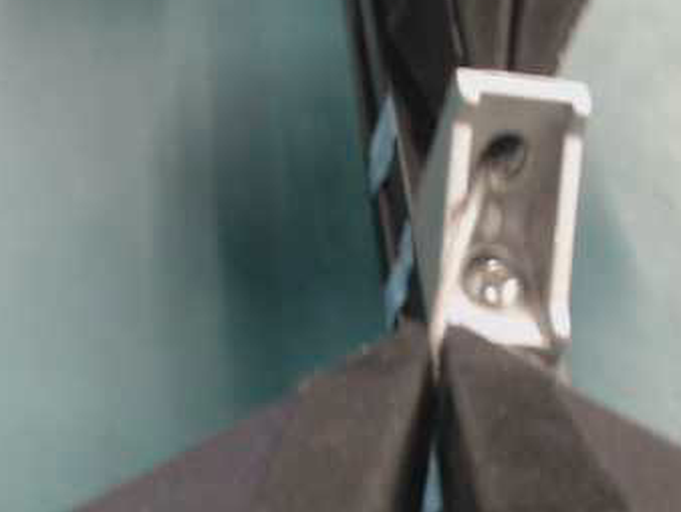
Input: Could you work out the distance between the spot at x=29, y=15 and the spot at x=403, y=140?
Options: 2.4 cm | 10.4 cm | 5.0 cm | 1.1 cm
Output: 10.4 cm
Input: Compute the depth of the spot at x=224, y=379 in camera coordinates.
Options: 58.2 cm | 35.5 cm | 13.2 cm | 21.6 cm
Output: 21.6 cm
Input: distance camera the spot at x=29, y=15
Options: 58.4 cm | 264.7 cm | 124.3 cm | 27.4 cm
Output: 27.4 cm
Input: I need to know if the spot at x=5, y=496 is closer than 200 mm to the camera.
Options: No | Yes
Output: Yes
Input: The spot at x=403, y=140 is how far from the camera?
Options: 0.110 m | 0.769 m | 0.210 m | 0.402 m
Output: 0.210 m
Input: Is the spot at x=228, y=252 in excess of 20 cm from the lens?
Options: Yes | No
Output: Yes
